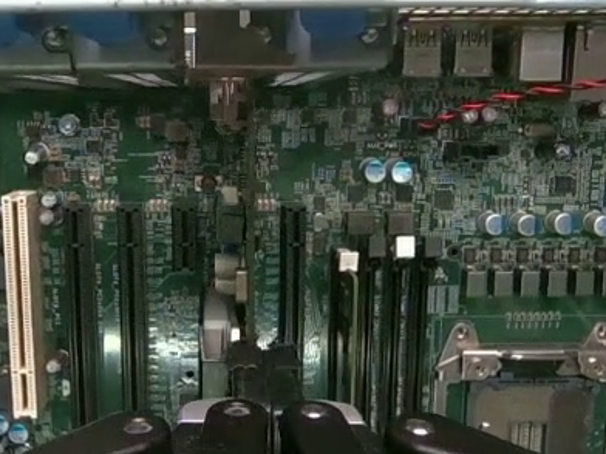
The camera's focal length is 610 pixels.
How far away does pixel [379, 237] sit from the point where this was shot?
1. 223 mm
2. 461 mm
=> 1
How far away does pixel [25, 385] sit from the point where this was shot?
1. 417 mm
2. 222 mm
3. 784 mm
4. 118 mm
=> 2
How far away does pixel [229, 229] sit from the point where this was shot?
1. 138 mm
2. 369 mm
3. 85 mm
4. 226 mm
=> 4
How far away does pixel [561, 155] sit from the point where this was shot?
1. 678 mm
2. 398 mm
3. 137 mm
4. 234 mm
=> 4
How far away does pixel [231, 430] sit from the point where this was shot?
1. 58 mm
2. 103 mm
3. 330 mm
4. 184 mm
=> 2
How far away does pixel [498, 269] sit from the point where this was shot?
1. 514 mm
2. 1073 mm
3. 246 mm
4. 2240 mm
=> 3
